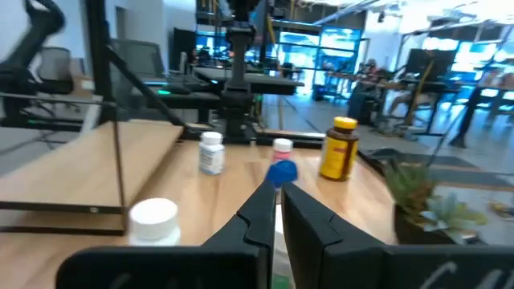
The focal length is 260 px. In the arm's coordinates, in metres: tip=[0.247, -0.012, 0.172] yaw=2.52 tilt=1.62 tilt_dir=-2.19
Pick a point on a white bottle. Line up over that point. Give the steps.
White bottle: pixel (211, 147)
Going straight down, the gripper lands: below the picture
Offset right in the picture ≈ -0.086 m
Offset up in the picture ≈ 0.412 m
Picture right, in the arm's axes = (cos(yaw), sin(yaw)) = (cos(2.52), sin(2.52)) = (-0.813, 0.582)
Picture up, in the arm's axes = (-sin(yaw), cos(yaw)) = (-0.582, -0.813)
Move = offset right × picture right + offset up × picture up = -0.086 × (-0.813, 0.582) + 0.412 × (-0.582, -0.813) = (-0.170, -0.385) m
New position = tip + move = (0.247, -0.012) + (-0.170, -0.385) = (0.077, -0.397) m
Distance to move = √((-0.170)² + (-0.385)²) = 0.421 m
Lined up before the move (within 0.02 m)? 0.421 ≥ 0.02, so no
